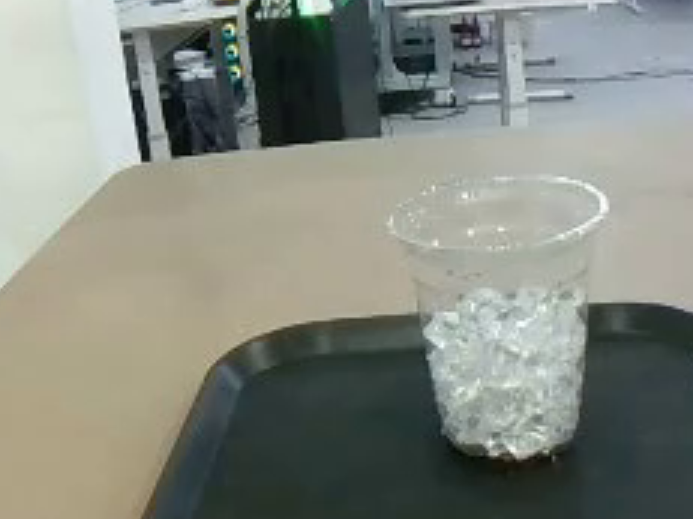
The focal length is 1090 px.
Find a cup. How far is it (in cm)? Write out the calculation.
Position in the image: (496, 316)
Opposite edges: (499, 178), (499, 457)
Size in the image = 457 - 178 = 279 px
True size ≈ 11.5 cm
Distance = focal length · true size / size in the image = 1090 · 11.5 / 279 = 44.9 cm
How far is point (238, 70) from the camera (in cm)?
362.1
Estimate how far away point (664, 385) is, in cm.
48.3
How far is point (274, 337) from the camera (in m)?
0.56
